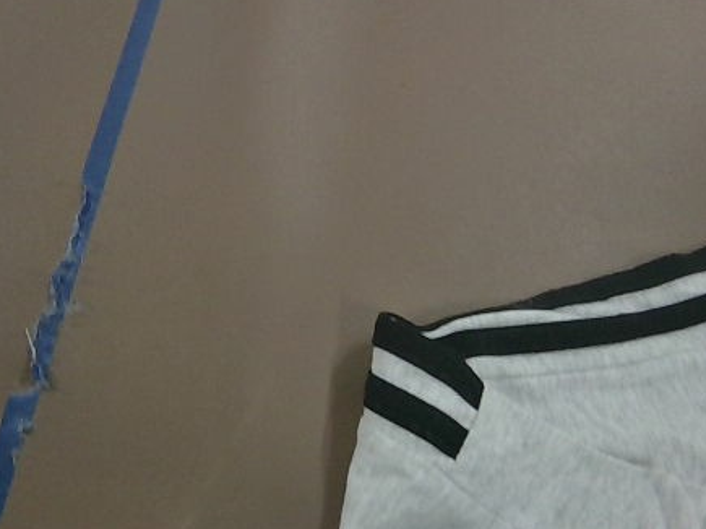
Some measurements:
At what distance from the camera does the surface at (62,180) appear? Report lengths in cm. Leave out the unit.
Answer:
30.4
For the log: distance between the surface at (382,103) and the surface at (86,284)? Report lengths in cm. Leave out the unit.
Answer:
15.5
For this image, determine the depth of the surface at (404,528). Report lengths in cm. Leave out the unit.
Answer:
25.3
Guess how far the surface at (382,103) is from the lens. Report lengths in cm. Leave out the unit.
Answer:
35.0
